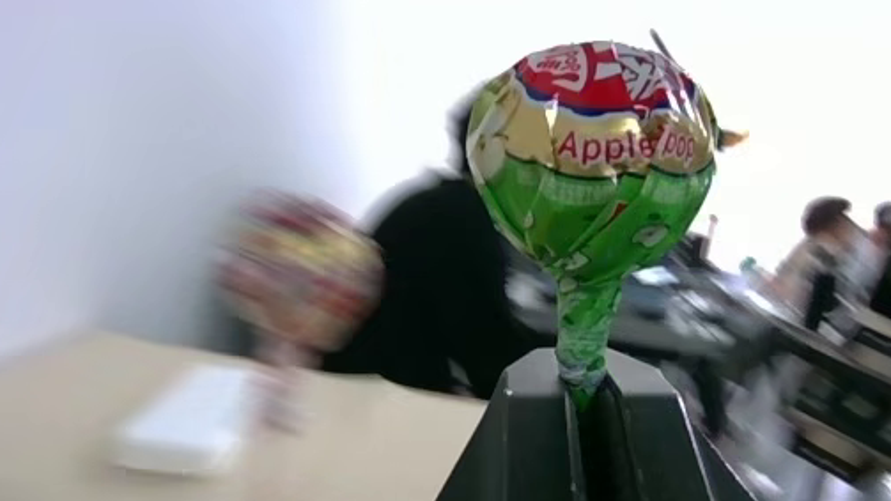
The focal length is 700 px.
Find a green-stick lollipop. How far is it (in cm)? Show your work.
Pixel: (596, 149)
Edge pixels: (516, 247), (714, 156)
Apparent span = sqrt((714 - 516)^2 + (247 - 156)^2) = 218 px
Real span: about 2.5 cm
Distance from the camera = focal length * real span / apparent span = 700 * 2.5 / 218 = 8.0 cm
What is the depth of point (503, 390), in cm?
8.0
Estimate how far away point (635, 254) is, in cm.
7.7
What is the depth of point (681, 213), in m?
0.077
